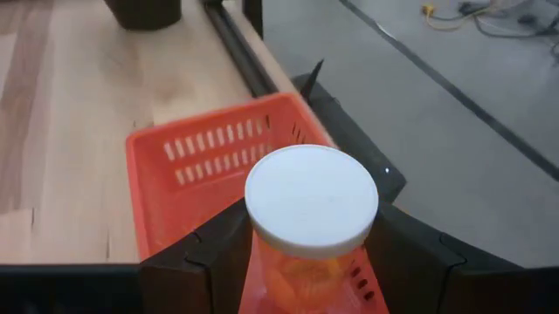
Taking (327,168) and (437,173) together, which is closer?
(327,168)

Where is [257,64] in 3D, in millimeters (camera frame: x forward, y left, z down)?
(282, 23, -93)

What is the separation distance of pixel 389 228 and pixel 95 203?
0.209m

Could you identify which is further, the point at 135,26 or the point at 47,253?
the point at 135,26

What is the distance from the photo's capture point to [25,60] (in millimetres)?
310

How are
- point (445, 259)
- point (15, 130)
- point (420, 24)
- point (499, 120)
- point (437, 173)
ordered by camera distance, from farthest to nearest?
point (420, 24)
point (499, 120)
point (437, 173)
point (15, 130)
point (445, 259)

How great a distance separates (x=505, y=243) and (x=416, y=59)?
1203mm

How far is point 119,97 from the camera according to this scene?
277 mm

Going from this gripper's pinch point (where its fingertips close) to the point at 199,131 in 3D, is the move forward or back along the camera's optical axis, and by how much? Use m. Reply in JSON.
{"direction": "forward", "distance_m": 0.075}

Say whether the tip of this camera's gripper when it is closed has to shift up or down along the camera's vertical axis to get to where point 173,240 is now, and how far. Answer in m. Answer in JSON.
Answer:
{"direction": "down", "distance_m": 0.034}

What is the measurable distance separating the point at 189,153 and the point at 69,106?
16.6 cm

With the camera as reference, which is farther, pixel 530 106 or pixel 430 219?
pixel 530 106

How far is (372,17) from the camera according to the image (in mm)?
2129

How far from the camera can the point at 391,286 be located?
8.1 centimetres

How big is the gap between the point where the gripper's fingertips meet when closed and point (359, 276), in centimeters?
7.7

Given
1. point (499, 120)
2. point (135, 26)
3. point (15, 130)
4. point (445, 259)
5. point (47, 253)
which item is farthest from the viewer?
point (499, 120)

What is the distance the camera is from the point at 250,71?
0.921ft

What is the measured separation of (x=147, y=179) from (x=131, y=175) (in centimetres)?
1.5

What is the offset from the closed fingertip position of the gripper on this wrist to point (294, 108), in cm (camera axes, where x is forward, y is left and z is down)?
(8.3, 0.1, -5.2)

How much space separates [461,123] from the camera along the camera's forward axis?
1463 millimetres

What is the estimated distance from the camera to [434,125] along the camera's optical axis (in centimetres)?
144.8

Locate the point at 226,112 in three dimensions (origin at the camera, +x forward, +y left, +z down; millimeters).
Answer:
(185, 35, -30)

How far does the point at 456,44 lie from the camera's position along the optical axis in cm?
192.5

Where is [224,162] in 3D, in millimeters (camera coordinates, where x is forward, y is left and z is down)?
(208, 41, 3)

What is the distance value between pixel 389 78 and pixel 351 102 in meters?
0.354

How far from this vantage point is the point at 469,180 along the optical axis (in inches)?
48.95

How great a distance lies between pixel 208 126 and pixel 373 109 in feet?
4.750
